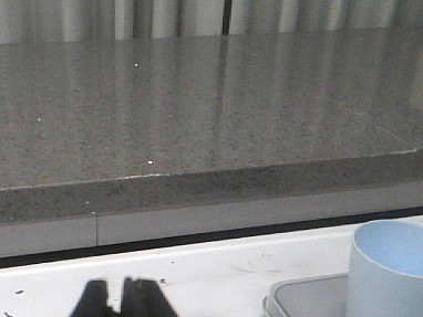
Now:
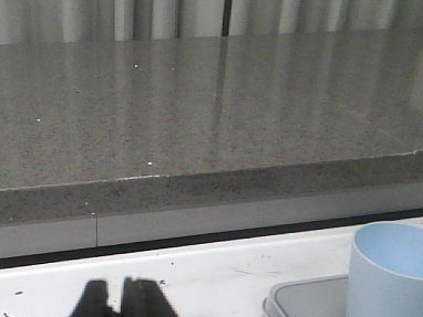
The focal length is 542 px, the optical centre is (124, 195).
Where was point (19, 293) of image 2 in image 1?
[20, 292]
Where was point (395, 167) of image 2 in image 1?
[396, 165]
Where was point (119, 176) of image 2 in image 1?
[119, 175]
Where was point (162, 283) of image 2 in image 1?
[162, 282]
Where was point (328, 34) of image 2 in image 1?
[328, 33]
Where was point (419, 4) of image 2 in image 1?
[419, 3]
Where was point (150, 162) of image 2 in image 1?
[150, 161]
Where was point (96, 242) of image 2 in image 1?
[97, 241]
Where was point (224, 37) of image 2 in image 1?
[224, 35]
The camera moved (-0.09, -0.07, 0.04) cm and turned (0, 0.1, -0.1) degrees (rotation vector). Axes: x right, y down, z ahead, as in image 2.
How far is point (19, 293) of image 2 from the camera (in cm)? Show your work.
Match in image 1: (20, 292)
Lens distortion: small
With the camera's turn undone = (20, 292) rotated by (0, -0.1, 0.1) degrees = (19, 292)
Parallax in y = 292 - 293 = -1 px, too small to triangulate
Depth by eye ~ 54.6 cm
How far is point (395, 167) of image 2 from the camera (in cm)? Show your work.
Match in image 1: (396, 165)
Lens distortion: small
With the camera's turn undone = (396, 165) rotated by (0, -0.1, 0.1) degrees = (395, 165)
Parallax in y = 165 - 167 = -2 px, too small to triangulate
Depth by eye ~ 62.9 cm
